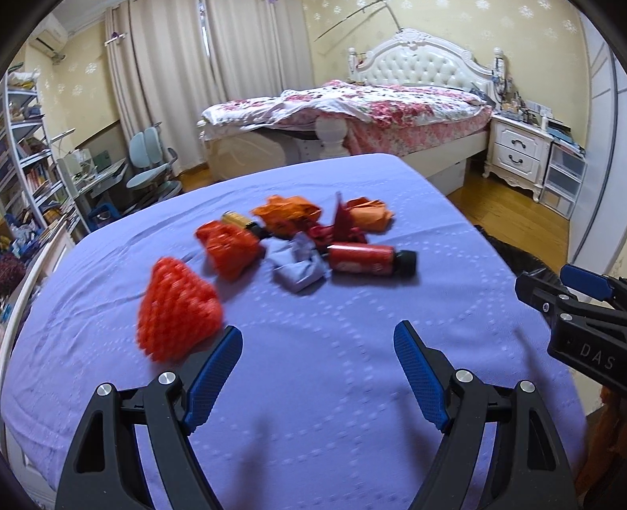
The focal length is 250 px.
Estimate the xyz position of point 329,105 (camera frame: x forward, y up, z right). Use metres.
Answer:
(0.559, 0.395, 0.042)

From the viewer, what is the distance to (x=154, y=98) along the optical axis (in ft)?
5.860

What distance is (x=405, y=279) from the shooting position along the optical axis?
0.181m

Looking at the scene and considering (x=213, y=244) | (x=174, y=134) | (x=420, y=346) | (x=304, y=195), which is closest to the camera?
(x=420, y=346)

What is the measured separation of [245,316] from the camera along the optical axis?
17.9 centimetres

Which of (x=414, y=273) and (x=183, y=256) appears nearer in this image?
(x=414, y=273)

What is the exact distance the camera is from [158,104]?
1.854 metres

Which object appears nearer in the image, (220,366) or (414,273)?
(220,366)

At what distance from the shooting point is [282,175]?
1.265ft

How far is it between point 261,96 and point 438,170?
2.424m

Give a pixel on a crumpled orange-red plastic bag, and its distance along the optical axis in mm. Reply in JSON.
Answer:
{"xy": [228, 248], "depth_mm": 193}

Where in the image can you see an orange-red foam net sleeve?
(176, 310)

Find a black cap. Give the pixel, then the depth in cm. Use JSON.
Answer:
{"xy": [406, 263], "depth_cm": 17.4}

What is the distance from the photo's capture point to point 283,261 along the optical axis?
0.646 feet

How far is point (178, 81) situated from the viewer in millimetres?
1843

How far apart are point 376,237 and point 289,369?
145mm

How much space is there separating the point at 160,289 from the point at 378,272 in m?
0.156

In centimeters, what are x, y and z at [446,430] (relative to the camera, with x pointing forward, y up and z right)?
(5.2, -5.4, 4.1)

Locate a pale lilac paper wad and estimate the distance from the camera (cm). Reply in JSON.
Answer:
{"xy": [300, 266], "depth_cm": 19.3}

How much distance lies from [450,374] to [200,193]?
0.440 meters

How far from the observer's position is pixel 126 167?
177.8 centimetres
